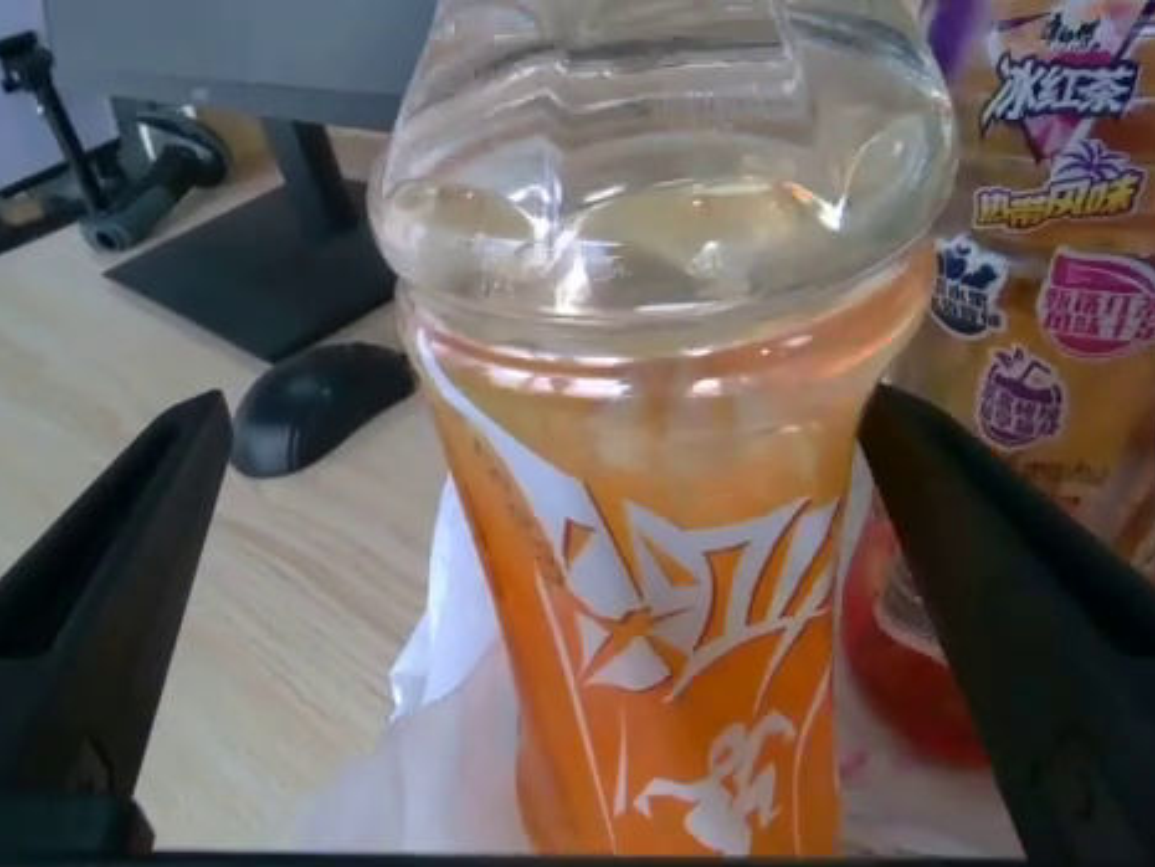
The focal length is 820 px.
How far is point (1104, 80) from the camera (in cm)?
10.9
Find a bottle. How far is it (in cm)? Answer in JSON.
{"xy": [1099, 349], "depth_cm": 12.7}
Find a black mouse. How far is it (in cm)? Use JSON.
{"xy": [314, 398], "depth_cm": 34.7}
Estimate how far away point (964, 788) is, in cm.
17.9
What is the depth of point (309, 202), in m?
0.513
